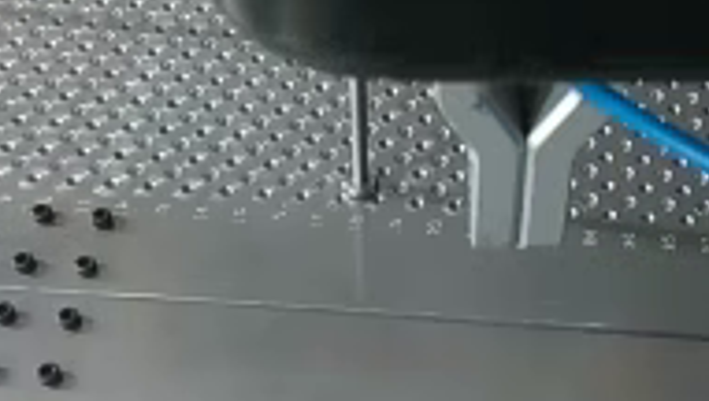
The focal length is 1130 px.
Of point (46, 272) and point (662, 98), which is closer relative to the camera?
point (46, 272)

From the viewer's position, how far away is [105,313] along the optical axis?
54.8 centimetres

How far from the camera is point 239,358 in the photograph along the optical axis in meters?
0.530

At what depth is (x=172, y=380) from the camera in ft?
1.716

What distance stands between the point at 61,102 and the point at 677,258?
345mm

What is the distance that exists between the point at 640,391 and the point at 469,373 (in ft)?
0.256

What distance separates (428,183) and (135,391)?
0.182 m

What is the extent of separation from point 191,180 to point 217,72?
0.081 m

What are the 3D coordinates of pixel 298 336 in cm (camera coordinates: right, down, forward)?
(-2.6, 6.4, 53.7)

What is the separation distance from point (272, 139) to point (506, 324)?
17.0cm

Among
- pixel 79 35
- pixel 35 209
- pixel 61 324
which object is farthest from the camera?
pixel 79 35

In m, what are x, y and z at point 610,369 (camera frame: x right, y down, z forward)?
(0.118, 0.078, 0.518)

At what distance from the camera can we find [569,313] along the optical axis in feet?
1.770

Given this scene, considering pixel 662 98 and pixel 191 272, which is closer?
pixel 191 272

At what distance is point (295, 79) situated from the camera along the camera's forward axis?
64.6cm

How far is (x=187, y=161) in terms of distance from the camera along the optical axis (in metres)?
0.608

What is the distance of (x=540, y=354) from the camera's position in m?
0.525

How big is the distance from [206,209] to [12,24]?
0.191 metres

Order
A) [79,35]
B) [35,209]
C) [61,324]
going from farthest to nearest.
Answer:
[79,35] → [35,209] → [61,324]

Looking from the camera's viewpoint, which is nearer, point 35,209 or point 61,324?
point 61,324

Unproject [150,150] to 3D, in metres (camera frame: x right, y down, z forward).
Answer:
(-0.109, -0.027, 0.615)

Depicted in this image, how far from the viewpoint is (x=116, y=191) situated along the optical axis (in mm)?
597

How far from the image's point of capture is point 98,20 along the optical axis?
0.683m
